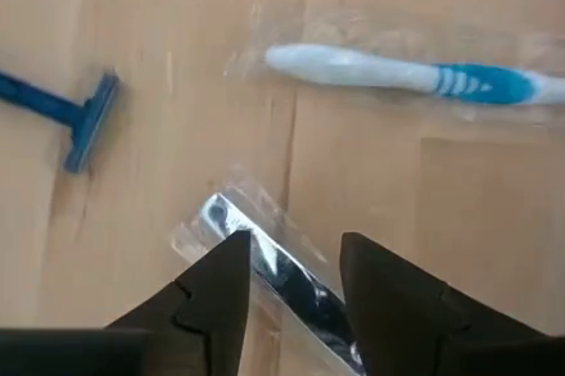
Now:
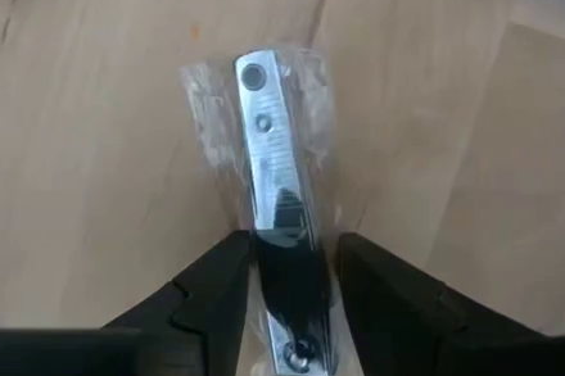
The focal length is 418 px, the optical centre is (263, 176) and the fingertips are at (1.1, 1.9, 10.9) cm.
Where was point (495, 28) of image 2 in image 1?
[411, 143]
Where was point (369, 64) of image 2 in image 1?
[330, 185]
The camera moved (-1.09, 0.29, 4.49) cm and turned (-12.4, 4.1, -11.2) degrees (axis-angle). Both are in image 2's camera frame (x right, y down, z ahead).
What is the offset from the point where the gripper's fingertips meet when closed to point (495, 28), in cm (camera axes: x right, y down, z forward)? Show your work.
Match in image 1: (411, 143)
Lens distortion: small
Corrected for the turn = (411, 143) rotated by (12.4, -4.1, 11.2) degrees = (395, 79)
Parallax in x = 395 - 495 = -100 px
Pixels from centre = 395 - 263 = 132 px
Depth = (focal length · move right - pixels from centre · move ahead) / parallax = (418 · (-1.09) - 132 · 4.49) / (-100) = (-455.62 - 592.68) / (-100) = -1048.3 / (-100) = 10.5 cm
Right of the camera = (x - centre x) · depth / focal length = (495 - 263) · 10.5 / 418 = 5.8 cm
Down from the camera = (y - centre y) · depth / focal length = (28 - 176) · 10.5 / 418 = -3.7 cm
Offset = (right, down, depth) - fingertips = (5.8, -3.7, 10.5) - (1.1, 1.9, 10.9) = (4.7, -5.6, -0.4) cm
Between the fingers? no
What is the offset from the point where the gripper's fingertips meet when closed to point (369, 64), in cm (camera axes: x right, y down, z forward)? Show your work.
Match in image 1: (330, 185)
Lens distortion: small
Corrected for the turn = (330, 185) rotated by (12.4, -4.1, 11.2) degrees = (306, 105)
Parallax in x = 306 - 369 = -63 px
Pixels from centre = 306 - 263 = 43 px
Depth = (focal length · move right - pixels from centre · move ahead) / parallax = (418 · (-1.09) - 43 · 4.49) / (-63) = (-455.62 - 193.07) / (-63) = -648.69 / (-63) = 10.3 cm
Right of the camera = (x - centre x) · depth / focal length = (369 - 263) · 10.3 / 418 = 2.6 cm
Down from the camera = (y - centre y) · depth / focal length = (64 - 176) · 10.3 / 418 = -2.8 cm
Offset = (right, down, depth) - fingertips = (2.6, -2.8, 10.3) - (1.1, 1.9, 10.9) = (1.5, -4.7, -0.6) cm
Between the fingers? no
